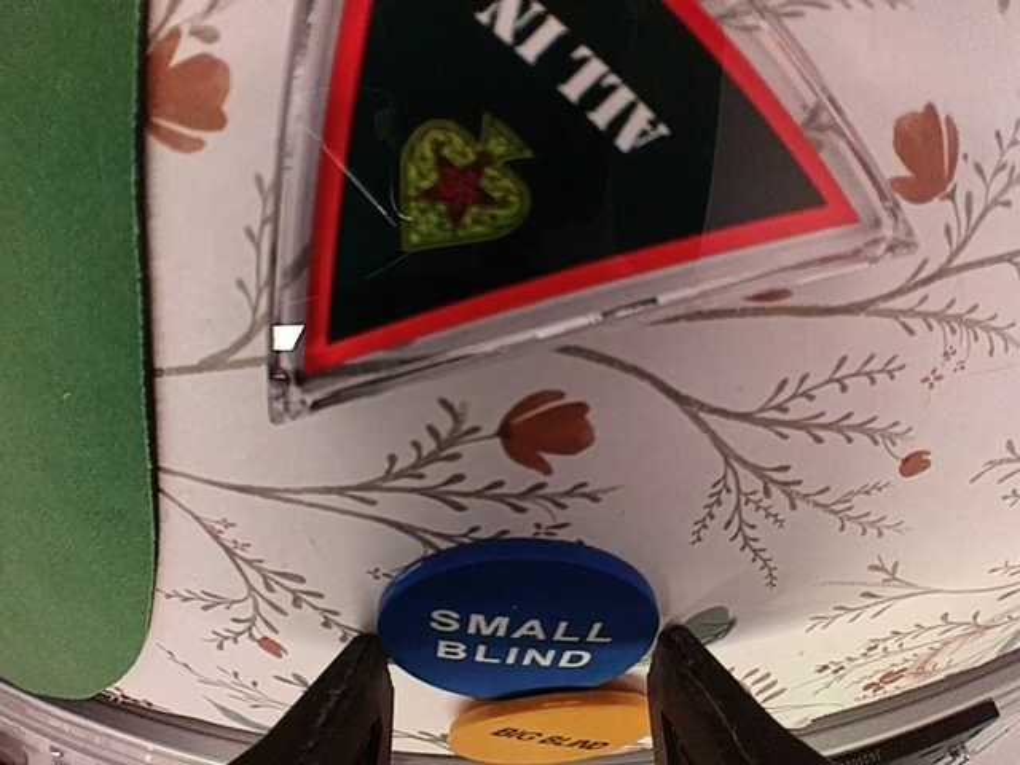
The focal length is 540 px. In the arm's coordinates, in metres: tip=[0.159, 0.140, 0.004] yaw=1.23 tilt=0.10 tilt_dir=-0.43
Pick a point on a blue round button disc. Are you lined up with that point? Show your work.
Blue round button disc: pixel (504, 617)
Where the gripper would land: (520, 657)
Gap right in the image ≈ -0.002 m
Gap up in the image ≈ 0.018 m
Image right, in the arm's axes = (cos(yaw), sin(yaw)) = (cos(1.23), sin(1.23)) = (0.334, 0.942)
Image up, in the arm's axes = (-sin(yaw), cos(yaw)) = (-0.942, 0.334)
Move = gap right × image right + gap up × image up = -0.002 × (0.334, 0.942) + 0.018 × (-0.942, 0.334) = (-0.018, 0.004) m
New position = tip + move = (0.159, 0.140) + (-0.018, 0.004) = (0.141, 0.144) m
Distance to move = √((-0.018)² + 0.004²) = 0.018 m
Lined up (within 0.02 m)? 0.018 < 0.02, so yes
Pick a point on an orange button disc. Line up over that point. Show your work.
Orange button disc: pixel (590, 724)
Where the gripper would land: (520, 657)
Gap right in the image ≈ 0.015 m
Gap up in the image ≈ -0.025 m
Image right, in the arm's axes = (cos(yaw), sin(yaw)) = (cos(1.23), sin(1.23)) = (0.334, 0.942)
Image up, in the arm's axes = (-sin(yaw), cos(yaw)) = (-0.942, 0.334)
Move = gap right × image right + gap up × image up = 0.015 × (0.334, 0.942) + (-0.025) × (-0.942, 0.334) = (0.029, 0.006) m
New position = tip + move = (0.159, 0.140) + (0.029, 0.006) = (0.188, 0.146) m
Distance to move = √(0.029² + 0.006²) = 0.030 m
Lined up already (within 0.02 m)? 0.030 ≥ 0.02, so no
